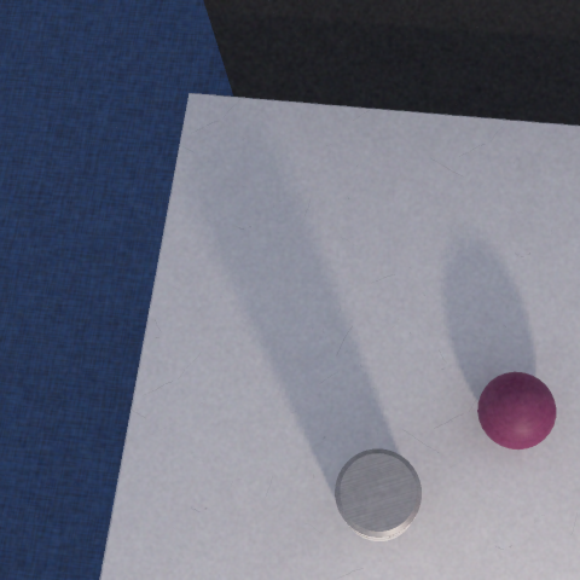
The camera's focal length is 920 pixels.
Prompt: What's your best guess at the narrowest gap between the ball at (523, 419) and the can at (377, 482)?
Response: about 8 cm

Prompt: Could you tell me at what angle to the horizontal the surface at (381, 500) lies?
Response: about 0 degrees

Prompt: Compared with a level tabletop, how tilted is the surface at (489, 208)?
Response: about 0 degrees

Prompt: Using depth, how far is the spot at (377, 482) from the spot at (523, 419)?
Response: about 15 cm

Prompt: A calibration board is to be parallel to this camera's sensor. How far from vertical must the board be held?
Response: about 72 degrees

